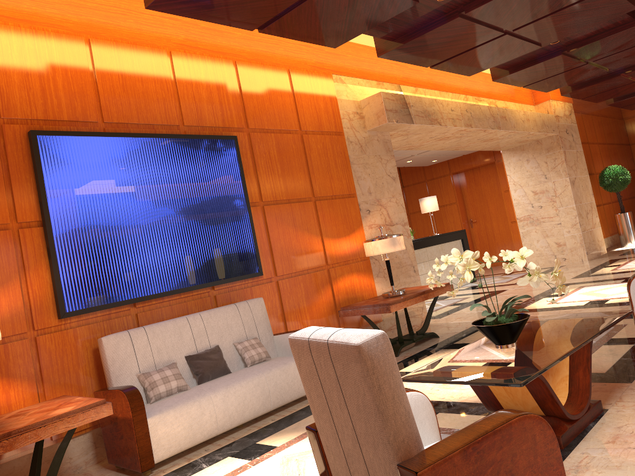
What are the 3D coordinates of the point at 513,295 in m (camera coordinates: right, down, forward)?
(3.09, 1.25, 8.66)

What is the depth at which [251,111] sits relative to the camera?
5.92 m

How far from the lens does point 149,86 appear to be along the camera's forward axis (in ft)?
16.6

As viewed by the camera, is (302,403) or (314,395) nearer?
(314,395)

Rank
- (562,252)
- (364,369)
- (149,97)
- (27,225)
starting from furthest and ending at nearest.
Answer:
1. (562,252)
2. (149,97)
3. (27,225)
4. (364,369)

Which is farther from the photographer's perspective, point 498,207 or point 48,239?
point 498,207

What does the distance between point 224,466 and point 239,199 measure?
265 cm

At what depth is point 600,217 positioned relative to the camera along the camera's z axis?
13564 millimetres

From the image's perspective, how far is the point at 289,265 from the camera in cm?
589

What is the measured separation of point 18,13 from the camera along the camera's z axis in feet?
14.3

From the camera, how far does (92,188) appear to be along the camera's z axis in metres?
4.45

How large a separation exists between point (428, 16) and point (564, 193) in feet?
24.6

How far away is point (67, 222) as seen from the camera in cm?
426

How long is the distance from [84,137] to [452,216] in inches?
469

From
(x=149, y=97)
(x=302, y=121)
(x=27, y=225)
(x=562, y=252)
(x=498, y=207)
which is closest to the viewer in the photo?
(x=27, y=225)

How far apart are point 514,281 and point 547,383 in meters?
8.02

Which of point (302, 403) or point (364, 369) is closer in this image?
point (364, 369)

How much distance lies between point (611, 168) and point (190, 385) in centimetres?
1199

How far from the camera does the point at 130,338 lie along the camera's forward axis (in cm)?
423

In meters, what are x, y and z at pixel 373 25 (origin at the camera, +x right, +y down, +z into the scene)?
(0.54, -1.83, 5.27)

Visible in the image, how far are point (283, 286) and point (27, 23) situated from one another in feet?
10.9

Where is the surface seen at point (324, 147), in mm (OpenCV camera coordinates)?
(86, -827, 6659)

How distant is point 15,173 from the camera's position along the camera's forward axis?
4101mm
